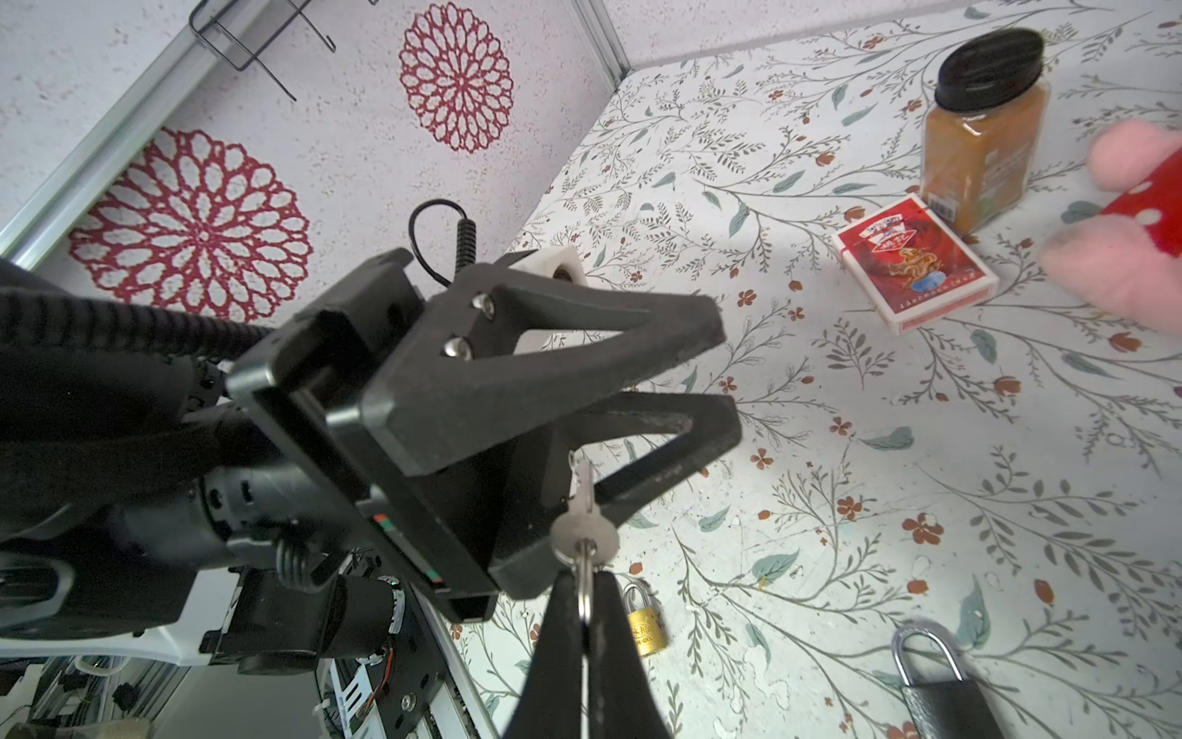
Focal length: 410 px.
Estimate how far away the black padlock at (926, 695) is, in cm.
18.6
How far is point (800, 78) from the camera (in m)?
0.454
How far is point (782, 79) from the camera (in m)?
0.471
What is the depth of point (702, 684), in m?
0.254
